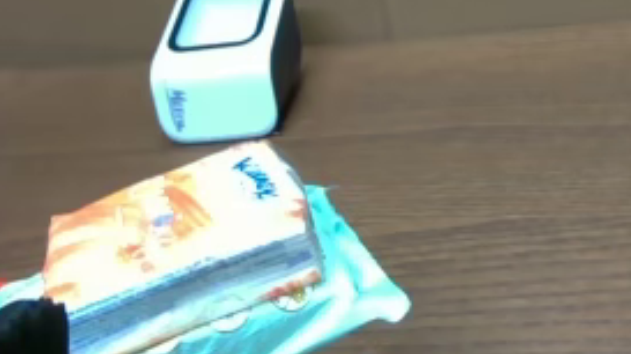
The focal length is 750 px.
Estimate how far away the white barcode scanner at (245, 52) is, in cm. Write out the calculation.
True size: about 10.8 cm
Edges: (150, 65), (299, 46)
Apparent size = sqrt((299 - 150)^2 + (65 - 46)^2) = 150 px
Depth = focal length * true size / apparent size = 750 * 10.8 / 150 = 54.0 cm
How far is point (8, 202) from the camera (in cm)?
50.8
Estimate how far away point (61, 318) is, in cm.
9.7
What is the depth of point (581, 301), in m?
0.342
